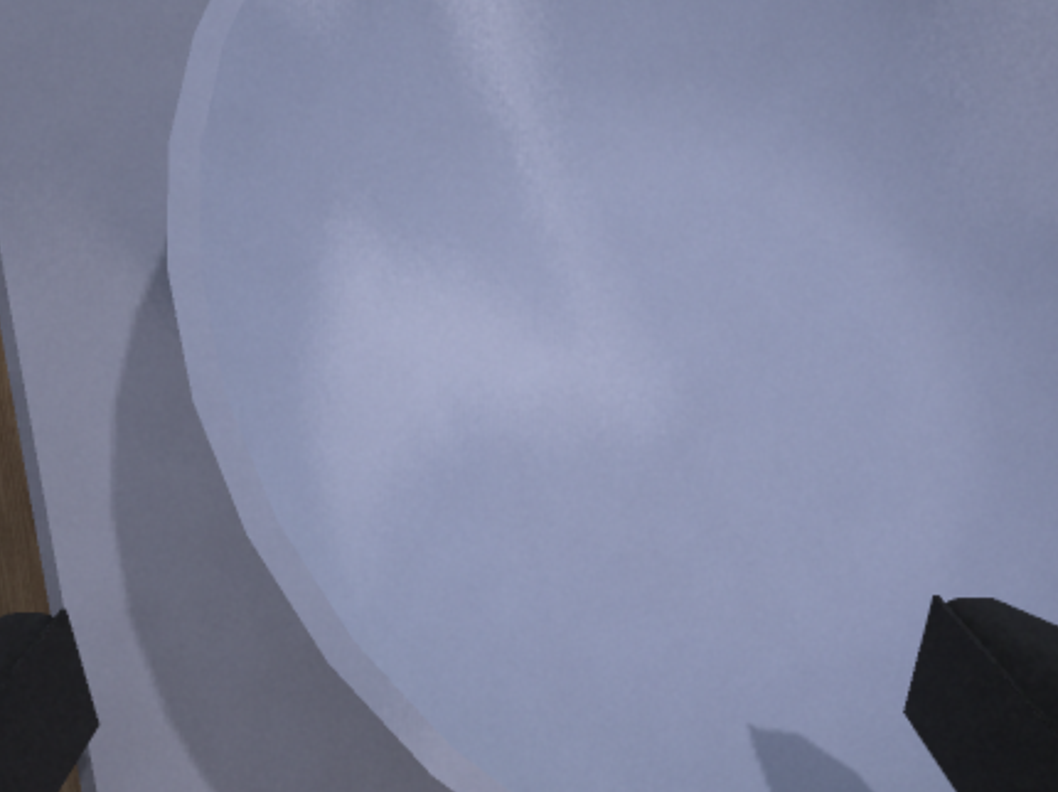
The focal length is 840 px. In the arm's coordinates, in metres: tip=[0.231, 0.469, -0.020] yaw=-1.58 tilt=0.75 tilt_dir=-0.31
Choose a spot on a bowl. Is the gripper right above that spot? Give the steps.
Bowl: pixel (722, 370)
Spot straight below the gripper: (486, 665)
Gap right in the image: about 0.046 m
Gap up in the image: about 0.048 m
Image right, in the arm's axes = (cos(yaw), sin(yaw)) = (cos(-1.58), sin(-1.58)) = (-0.009, -1.000)
Image up, in the arm's axes = (-sin(yaw), cos(yaw)) = (1.000, -0.009)
Move = gap right * image right + gap up * image up = 0.046 * (-0.009, -1.000) + 0.048 * (1.000, -0.009) = (0.048, -0.046) m
Goal = tip + move = (0.231, 0.469) + (0.048, -0.046) = (0.279, 0.423) m
Distance to move = sqrt(0.048^2 + (-0.046)^2) = 0.066 m
Lined up (within 0.02 m)? 0.066 >= 0.02, so no
